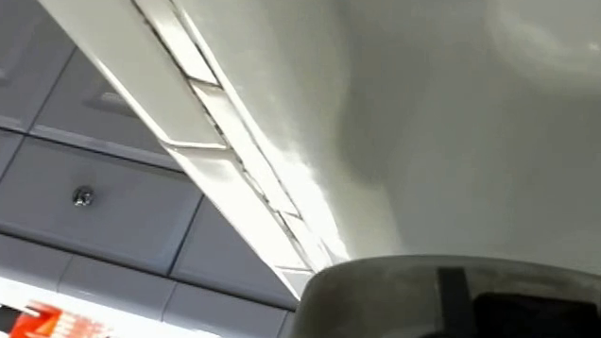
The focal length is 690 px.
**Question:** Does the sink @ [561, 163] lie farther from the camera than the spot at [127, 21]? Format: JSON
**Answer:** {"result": true}

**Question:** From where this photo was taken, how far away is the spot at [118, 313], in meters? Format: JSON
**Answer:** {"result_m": 0.965}

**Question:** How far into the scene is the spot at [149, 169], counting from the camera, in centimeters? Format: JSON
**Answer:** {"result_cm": 101.9}

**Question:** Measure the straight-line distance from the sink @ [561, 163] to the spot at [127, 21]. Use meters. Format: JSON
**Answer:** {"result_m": 0.306}

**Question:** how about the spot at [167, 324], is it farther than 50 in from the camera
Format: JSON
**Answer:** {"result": false}

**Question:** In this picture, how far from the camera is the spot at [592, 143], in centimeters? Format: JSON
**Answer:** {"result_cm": 43.5}

